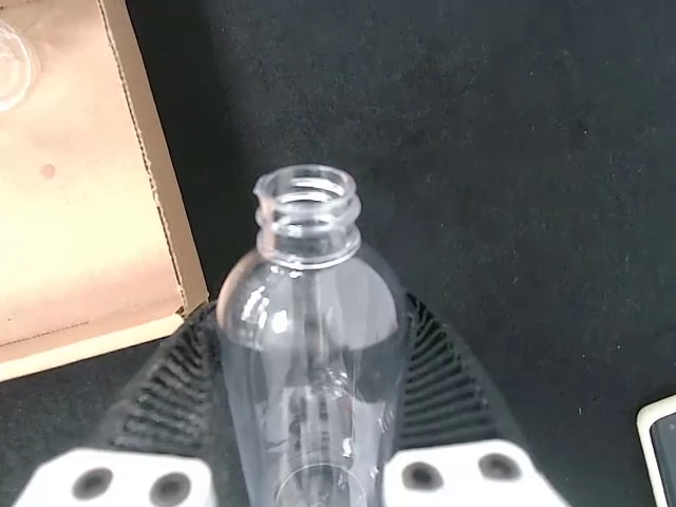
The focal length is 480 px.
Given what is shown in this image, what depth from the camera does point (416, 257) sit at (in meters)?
0.22

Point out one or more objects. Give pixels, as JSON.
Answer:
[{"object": "held bottle", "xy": [307, 222]}]

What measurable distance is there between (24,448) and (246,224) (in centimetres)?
14.0

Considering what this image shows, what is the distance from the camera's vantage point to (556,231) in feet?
0.74

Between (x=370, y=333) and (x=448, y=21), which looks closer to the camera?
(x=370, y=333)

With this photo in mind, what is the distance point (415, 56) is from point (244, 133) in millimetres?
85

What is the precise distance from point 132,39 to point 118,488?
181mm

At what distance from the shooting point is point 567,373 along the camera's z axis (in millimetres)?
231

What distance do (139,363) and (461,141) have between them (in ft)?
0.58

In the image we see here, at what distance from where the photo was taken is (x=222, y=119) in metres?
0.21

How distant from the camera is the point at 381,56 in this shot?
217 millimetres

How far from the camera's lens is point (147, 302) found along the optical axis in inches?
8.35

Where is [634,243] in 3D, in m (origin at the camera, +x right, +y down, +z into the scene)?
(0.144, -0.003, 0.231)

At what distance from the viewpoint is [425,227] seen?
0.22 meters

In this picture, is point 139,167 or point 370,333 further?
point 139,167

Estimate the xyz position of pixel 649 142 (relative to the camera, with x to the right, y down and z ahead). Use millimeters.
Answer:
(150, -51, 228)

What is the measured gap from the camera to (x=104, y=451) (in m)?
0.08

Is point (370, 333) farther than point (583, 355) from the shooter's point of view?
No
